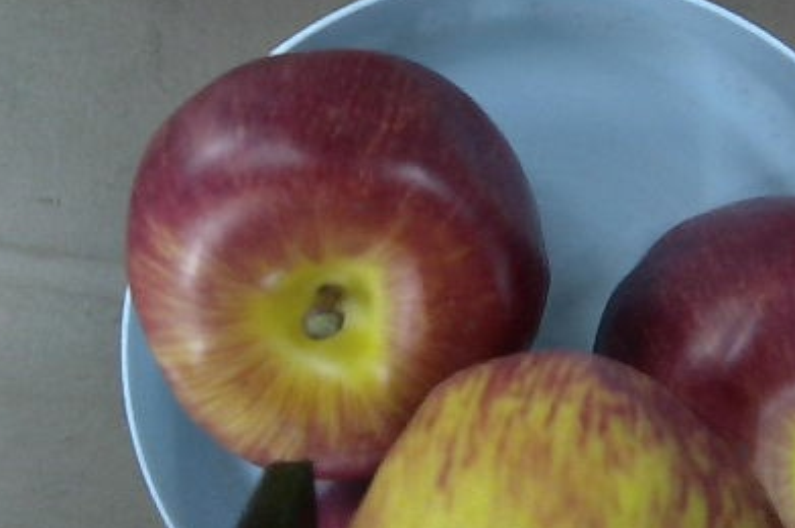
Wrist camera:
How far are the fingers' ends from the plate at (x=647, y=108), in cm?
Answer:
Around 8.8 cm.
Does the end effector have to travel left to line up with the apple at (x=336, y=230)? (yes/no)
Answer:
Yes.
